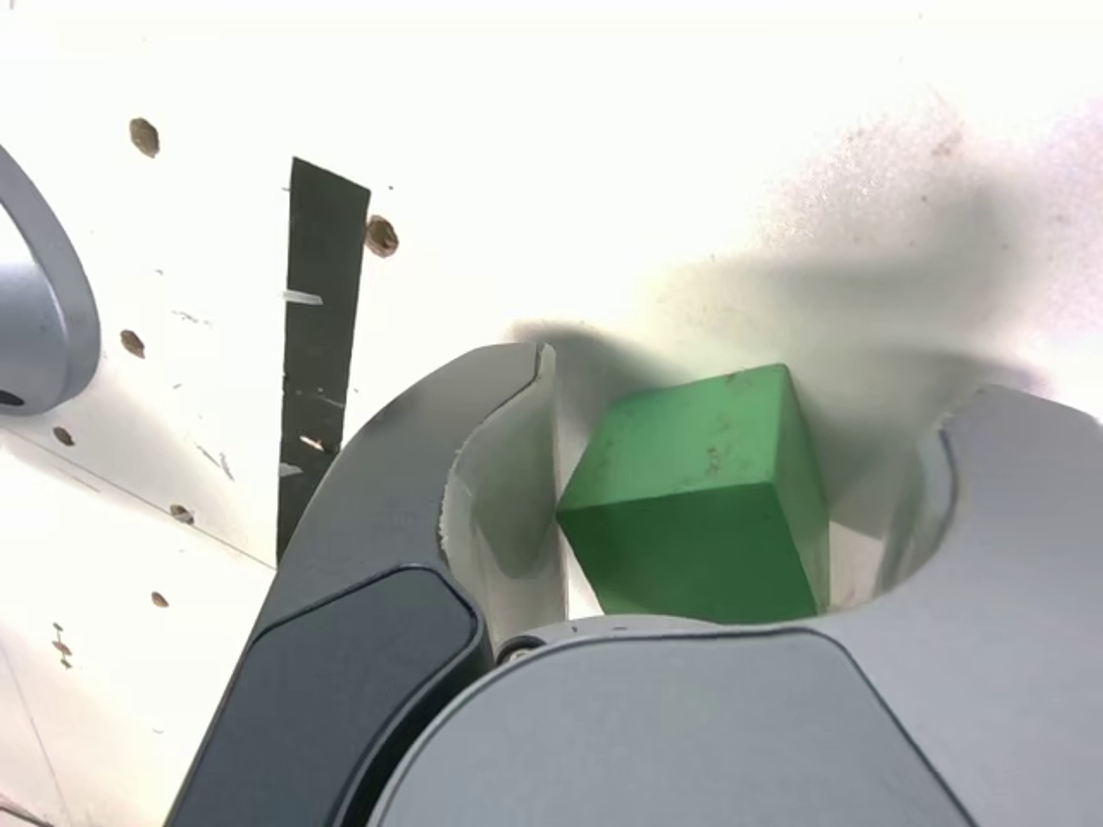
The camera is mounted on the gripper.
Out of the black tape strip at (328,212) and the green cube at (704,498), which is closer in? the green cube
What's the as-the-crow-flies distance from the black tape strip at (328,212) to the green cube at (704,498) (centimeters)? 10.6 centimetres
